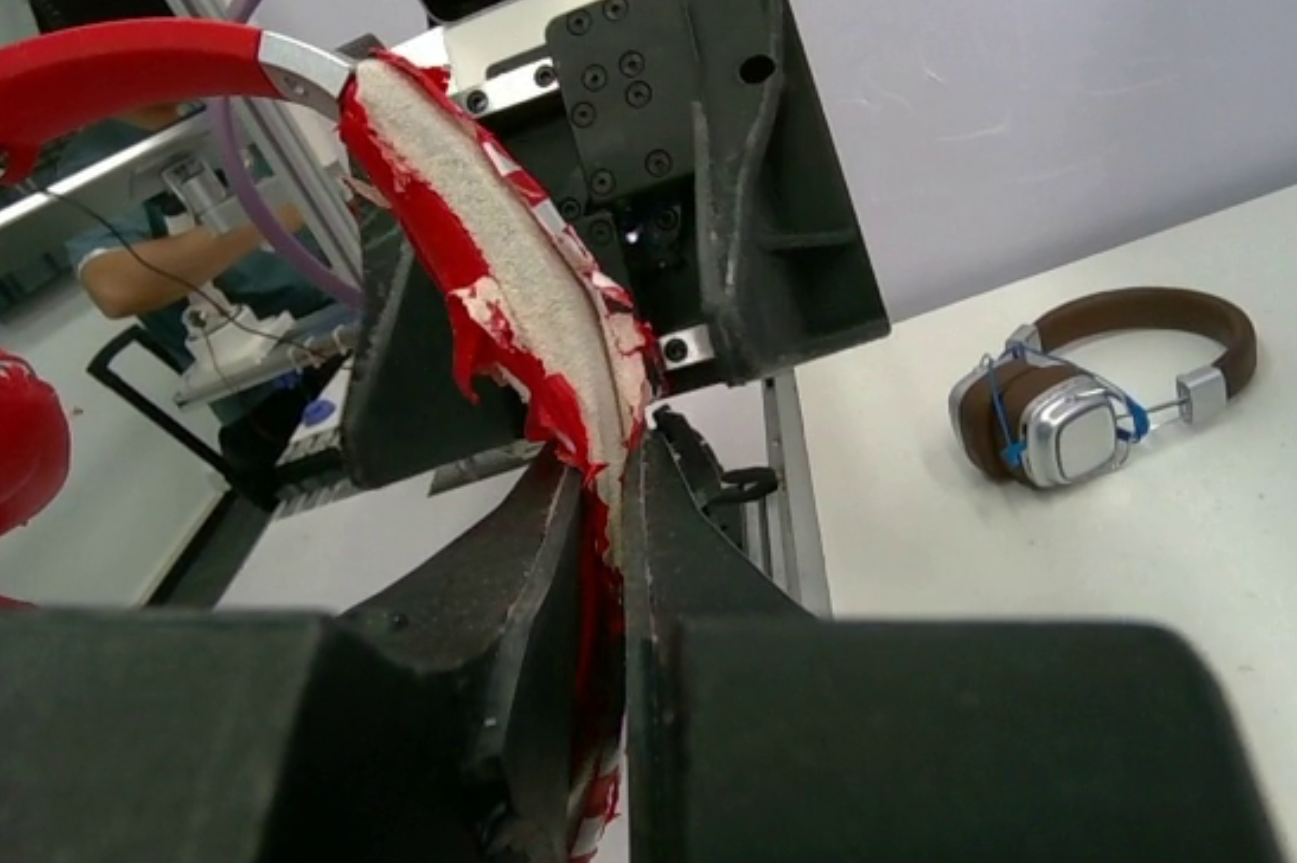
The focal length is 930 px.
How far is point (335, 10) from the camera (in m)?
0.781
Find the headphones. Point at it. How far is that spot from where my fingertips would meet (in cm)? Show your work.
Where the fingertips would meet: at (613, 446), depth: about 14.9 cm
Headphones: at (1039, 423), depth: about 58.2 cm
Ahead = object depth - fingertip depth = 58.2 - 14.9 = 43.3 cm
Right of the fingertips: about 25.0 cm
Down from the fingertips: about 3.4 cm
Total distance = sqrt(ahead^2 + right^2 + down^2) = sqrt(43.3^2 + 25.0^2 + 3.4^2) = 50.1 cm
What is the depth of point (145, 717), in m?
0.032
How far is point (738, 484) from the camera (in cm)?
74.9
